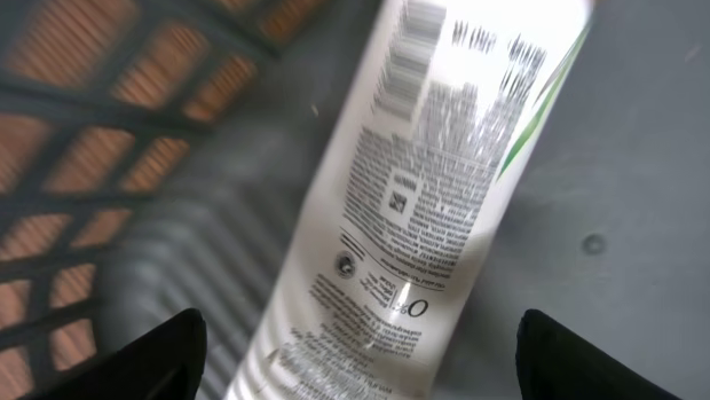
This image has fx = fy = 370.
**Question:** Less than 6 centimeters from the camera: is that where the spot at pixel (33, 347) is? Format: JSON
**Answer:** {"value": false}

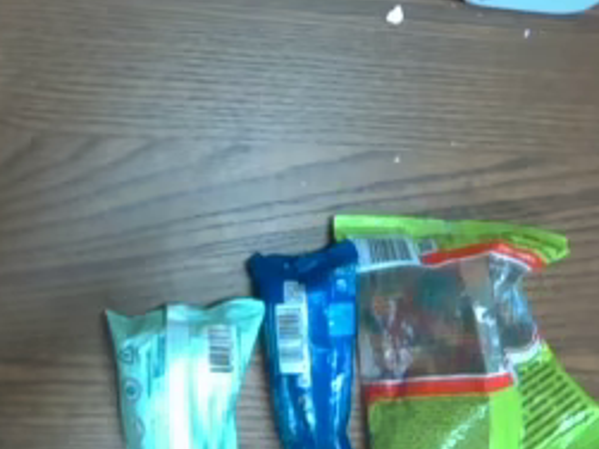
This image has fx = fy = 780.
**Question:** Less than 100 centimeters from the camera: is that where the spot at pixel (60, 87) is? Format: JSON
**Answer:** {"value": true}

